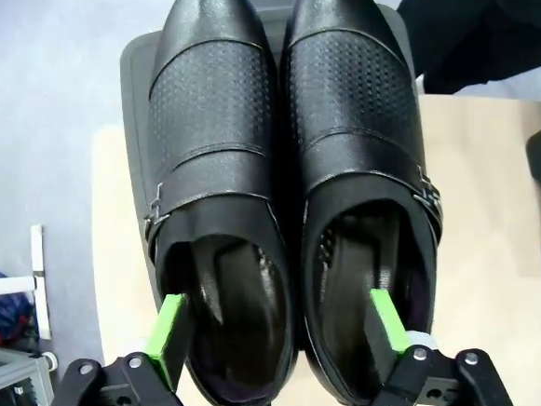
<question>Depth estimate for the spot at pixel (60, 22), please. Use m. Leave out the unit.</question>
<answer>1.43</answer>
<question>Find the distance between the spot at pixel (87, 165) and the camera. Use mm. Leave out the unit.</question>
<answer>1298</answer>
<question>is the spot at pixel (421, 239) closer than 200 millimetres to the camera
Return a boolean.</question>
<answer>true</answer>
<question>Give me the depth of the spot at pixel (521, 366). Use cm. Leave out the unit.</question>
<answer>28</answer>
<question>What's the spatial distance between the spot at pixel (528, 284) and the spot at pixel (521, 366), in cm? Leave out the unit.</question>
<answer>10</answer>
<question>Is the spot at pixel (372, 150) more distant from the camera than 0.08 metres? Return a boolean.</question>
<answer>true</answer>
